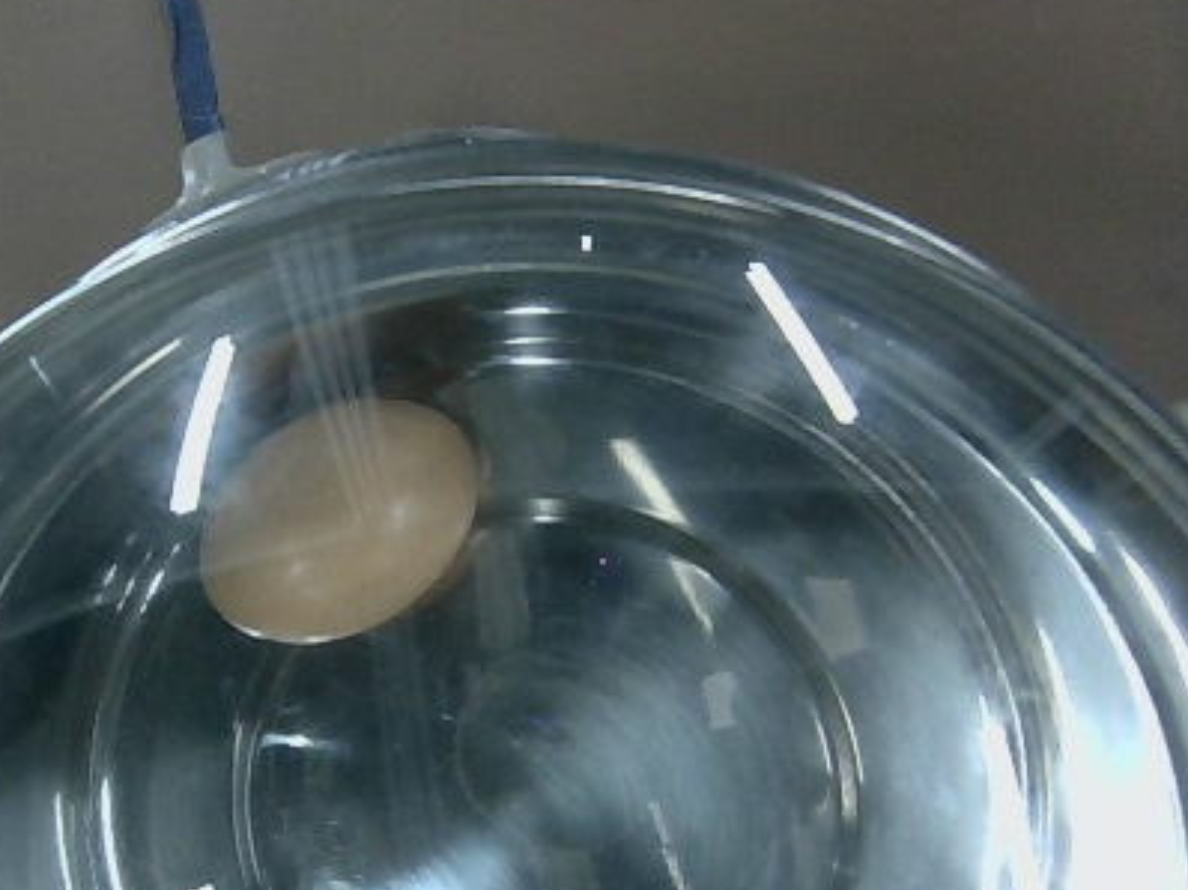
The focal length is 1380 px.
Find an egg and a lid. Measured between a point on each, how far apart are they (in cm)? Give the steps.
Egg: pixel (335, 527), depth ≈ 26.9 cm
Lid: pixel (628, 539), depth ≈ 28.0 cm
Difference in the image plane ≈ 5.9 cm
Depth difference = 28.0 - 26.9 = 1.1 cm
Straight-line distance = sqrt(difference in the image plane^2 + depth difference^2) = sqrt(5.9^2 + 1.1^2) = 6.0 cm
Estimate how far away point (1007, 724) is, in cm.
25.6
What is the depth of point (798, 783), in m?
0.289
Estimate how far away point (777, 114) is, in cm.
31.3
